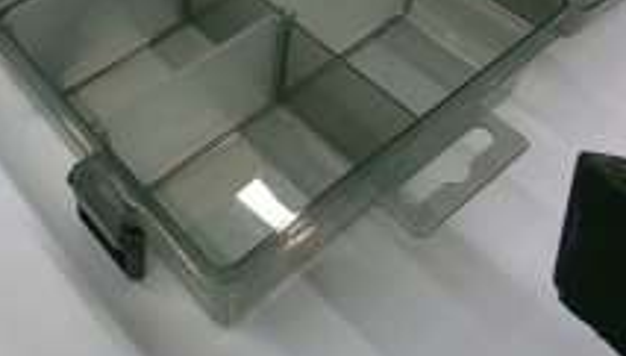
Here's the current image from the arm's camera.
Is the camera closer to the point at (433, 113) than to the point at (577, 133)? Answer: yes
I'd like the distance from the camera to the point at (539, 13). (Unit: millimeters) Leave out the unit. Answer: 200
Give me the range from the camera to the point at (151, 98). (Unit: millimeters) Leave out the unit. Answer: 157
Estimate the camera's range to the point at (221, 72). (Unit: millimeters) Leave out the unit. Answer: 173
How far from the camera would you say the point at (310, 266) is, in millimeters? Leave out the unit. Answer: 184
